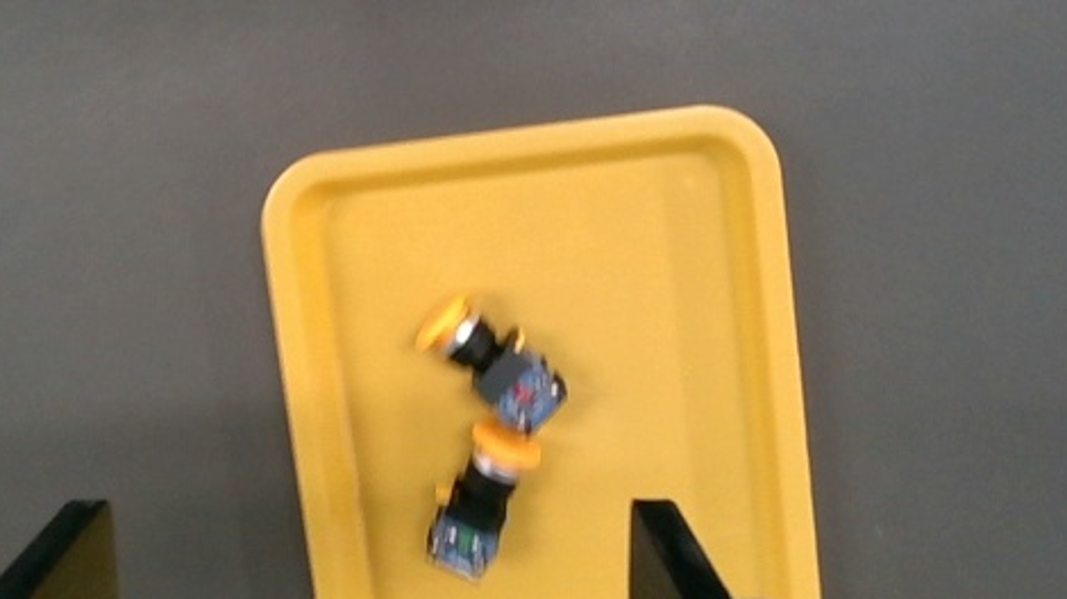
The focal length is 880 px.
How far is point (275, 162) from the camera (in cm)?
49.6
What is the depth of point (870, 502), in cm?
46.8
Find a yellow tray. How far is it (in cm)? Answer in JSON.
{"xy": [620, 234], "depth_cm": 47.2}
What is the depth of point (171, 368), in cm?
51.5
